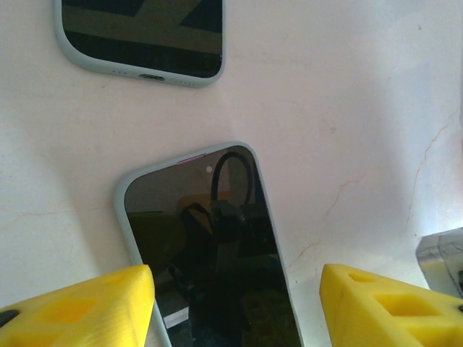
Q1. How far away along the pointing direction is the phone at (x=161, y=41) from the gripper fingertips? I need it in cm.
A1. 6.8 cm

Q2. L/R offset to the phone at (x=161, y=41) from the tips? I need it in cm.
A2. 3.3 cm to the left

